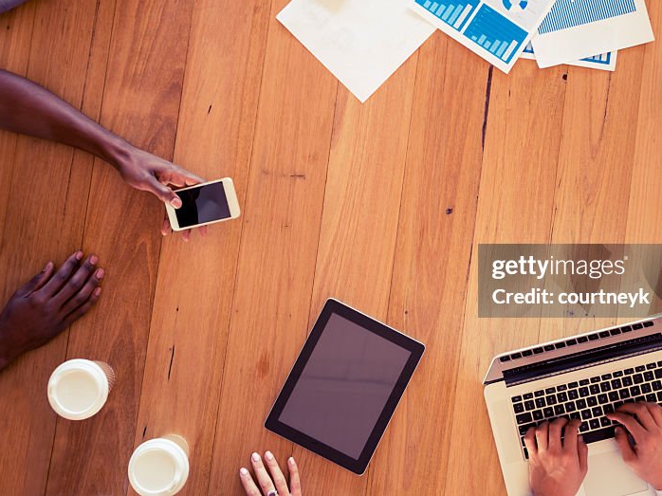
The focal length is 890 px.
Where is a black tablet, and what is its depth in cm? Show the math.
Location: (344, 386)
Endpoints: (313, 452), (376, 321)
Size in pixels = sqrt((376 - 313)^2 + (452 - 321)^2) = 145 px
Physical size: about 23.7 cm
Distance from the camera = focal length * physical size / size in pixels = 890 * 23.7 / 145 = 145.5 cm
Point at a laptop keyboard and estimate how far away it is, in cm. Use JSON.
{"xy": [597, 400], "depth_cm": 145.8}
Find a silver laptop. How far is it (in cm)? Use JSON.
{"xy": [598, 392], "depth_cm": 145.5}
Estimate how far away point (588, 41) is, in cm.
149.2
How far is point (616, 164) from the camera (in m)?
1.499
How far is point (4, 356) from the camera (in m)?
1.423
